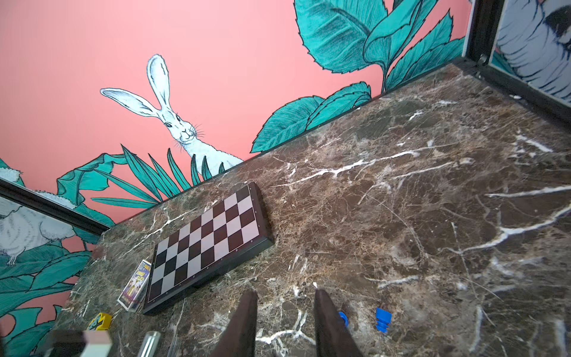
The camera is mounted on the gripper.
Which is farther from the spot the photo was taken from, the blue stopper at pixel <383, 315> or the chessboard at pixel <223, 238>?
chessboard
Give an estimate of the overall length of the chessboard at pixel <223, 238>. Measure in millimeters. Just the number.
281
